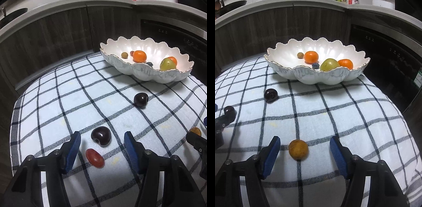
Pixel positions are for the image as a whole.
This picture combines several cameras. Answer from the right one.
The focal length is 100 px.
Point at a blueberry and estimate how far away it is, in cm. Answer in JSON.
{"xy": [315, 65], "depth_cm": 25.2}
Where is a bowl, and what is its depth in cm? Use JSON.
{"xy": [287, 53], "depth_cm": 30.0}
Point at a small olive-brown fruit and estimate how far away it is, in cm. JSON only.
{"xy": [300, 55], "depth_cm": 30.1}
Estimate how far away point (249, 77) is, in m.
0.259
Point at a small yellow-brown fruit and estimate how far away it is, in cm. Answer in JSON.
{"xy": [298, 149], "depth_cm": 11.2}
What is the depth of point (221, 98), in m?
0.204
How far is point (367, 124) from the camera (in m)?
0.151
